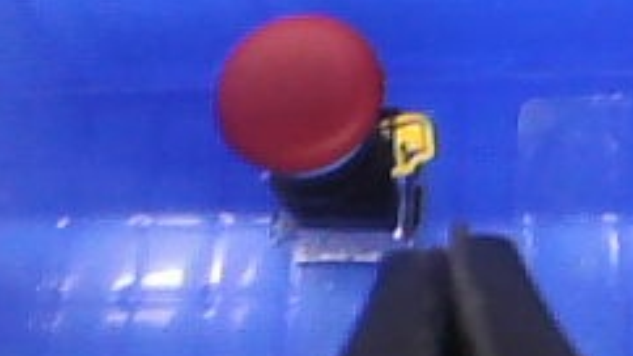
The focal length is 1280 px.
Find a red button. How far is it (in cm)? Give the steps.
Position in the image: (304, 85)
Edge pixels: (218, 95), (383, 95)
Size in the image = 383 - 218 = 165 px
Actual size ≈ 3.6 cm
Depth = focal length × actual size / size in the image = 1280 × 3.6 / 165 = 27.9 cm
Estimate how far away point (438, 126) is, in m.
0.346
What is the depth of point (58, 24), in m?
0.339
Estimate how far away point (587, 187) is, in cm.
33.1
